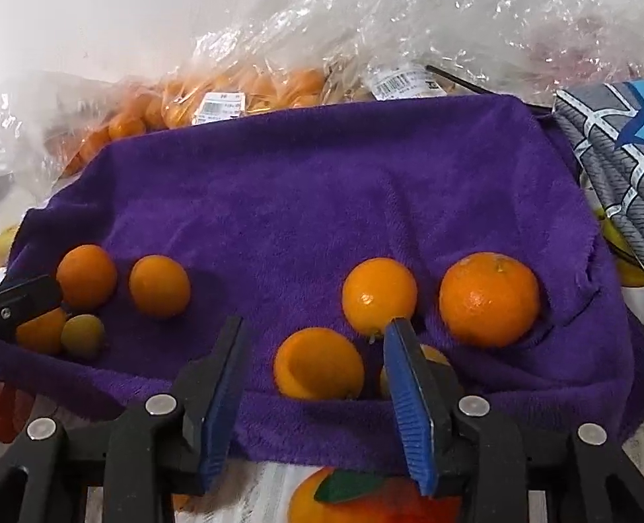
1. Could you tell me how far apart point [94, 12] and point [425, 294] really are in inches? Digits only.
19.5
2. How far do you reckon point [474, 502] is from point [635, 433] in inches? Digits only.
5.0
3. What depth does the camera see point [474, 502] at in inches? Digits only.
2.0
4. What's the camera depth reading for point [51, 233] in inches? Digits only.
9.6
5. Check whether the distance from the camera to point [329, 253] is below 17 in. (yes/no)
yes
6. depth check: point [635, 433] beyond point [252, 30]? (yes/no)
no
